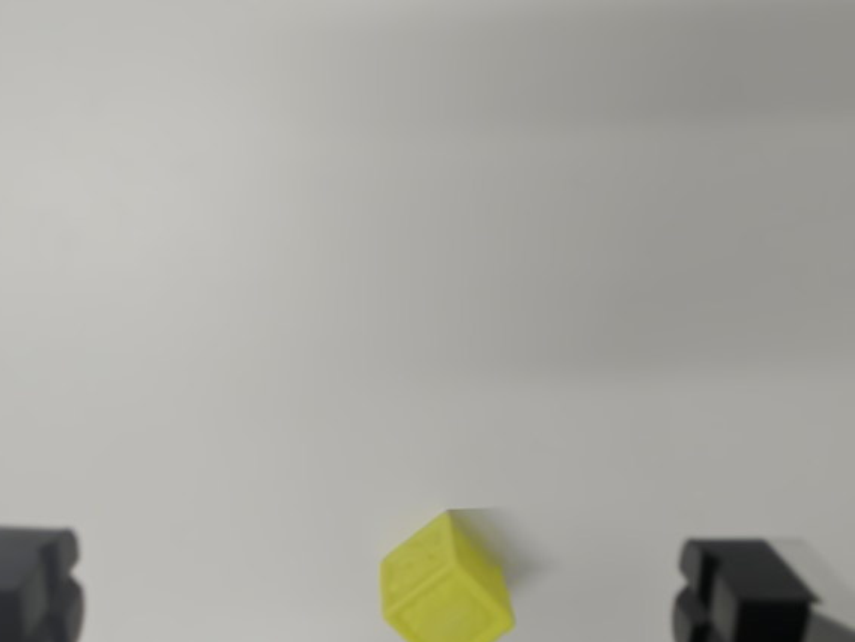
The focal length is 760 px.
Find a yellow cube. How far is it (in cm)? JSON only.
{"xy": [445, 599], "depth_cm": 42.5}
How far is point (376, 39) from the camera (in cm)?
38.0
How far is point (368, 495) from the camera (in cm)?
46.0
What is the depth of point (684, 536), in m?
0.47
